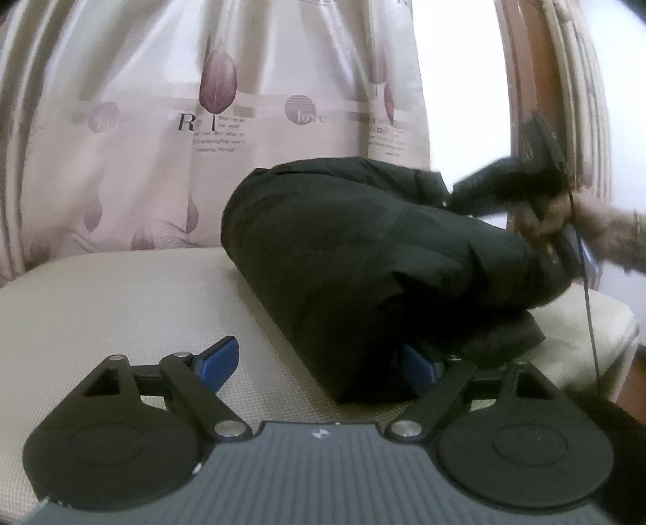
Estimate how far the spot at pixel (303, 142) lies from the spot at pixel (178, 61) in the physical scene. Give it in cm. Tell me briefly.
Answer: About 36.0 centimetres, straight-line.
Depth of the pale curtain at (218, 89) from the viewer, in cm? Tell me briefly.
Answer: Approximately 49.0 centimetres.
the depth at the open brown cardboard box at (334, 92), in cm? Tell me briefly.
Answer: I don't see the open brown cardboard box anywhere in the frame.
